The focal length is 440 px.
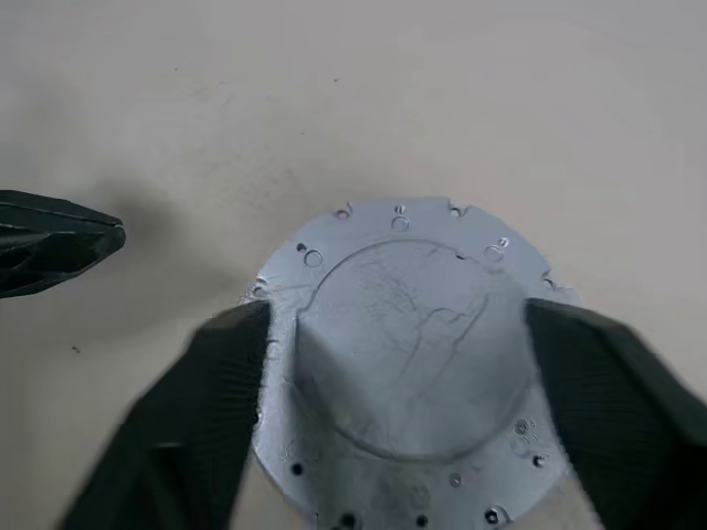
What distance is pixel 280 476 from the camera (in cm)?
9.2

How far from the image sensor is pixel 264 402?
10.0cm

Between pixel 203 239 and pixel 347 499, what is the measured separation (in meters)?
0.13

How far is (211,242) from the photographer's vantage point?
18.8cm

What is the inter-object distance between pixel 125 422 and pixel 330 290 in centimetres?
5.6

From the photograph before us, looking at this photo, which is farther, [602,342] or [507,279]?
[507,279]

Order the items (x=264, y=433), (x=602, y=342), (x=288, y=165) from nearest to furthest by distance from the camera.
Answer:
(x=602, y=342) < (x=264, y=433) < (x=288, y=165)

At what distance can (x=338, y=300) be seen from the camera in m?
0.11

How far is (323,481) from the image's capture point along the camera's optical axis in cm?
9.1

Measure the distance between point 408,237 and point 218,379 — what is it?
0.201ft

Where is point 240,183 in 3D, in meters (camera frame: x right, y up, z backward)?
(-0.052, 0.039, -0.208)

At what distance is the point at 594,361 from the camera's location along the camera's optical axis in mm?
74

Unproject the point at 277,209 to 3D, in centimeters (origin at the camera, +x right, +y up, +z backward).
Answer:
(-3.2, 2.6, -19.8)

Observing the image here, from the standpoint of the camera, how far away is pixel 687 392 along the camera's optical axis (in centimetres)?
6.2

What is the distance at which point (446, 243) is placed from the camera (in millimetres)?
112

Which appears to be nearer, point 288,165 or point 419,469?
point 419,469

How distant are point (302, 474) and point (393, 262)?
53 millimetres

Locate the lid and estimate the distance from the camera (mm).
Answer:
(404, 352), 102 mm
